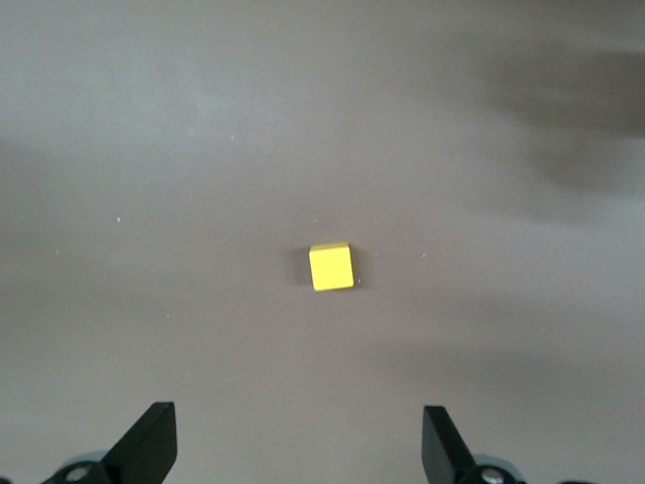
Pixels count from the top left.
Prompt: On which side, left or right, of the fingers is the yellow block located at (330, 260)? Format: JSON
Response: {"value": "right"}

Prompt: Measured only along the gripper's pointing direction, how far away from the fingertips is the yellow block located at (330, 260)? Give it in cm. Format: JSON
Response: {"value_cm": 35.3}

